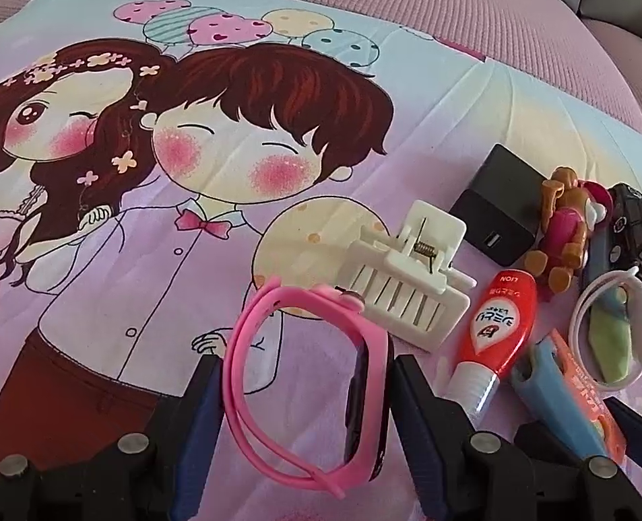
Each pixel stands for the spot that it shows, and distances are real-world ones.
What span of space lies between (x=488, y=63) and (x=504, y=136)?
11.2cm

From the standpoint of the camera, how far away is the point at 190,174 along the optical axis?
0.195 metres

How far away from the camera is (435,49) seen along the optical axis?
0.996 feet

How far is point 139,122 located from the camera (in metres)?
0.203

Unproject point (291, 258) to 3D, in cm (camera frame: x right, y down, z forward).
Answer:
(-1.3, -0.1, 18.0)

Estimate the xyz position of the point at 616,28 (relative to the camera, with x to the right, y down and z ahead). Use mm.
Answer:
(645, -497, 617)

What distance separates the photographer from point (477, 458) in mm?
71

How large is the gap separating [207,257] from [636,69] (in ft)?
2.436

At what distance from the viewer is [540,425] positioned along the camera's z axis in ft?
0.448

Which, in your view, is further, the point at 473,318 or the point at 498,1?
the point at 498,1

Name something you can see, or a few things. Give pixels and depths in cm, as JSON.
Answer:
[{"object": "pink watch", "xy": [306, 383], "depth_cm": 15.1}]

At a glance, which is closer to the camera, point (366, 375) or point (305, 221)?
point (366, 375)

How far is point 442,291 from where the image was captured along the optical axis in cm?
13.2

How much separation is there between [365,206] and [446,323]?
2.89 inches

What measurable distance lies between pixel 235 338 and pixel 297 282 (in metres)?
0.060

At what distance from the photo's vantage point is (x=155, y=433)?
0.077 meters

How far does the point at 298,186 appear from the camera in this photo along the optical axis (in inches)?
7.83

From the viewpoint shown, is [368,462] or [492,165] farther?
[492,165]
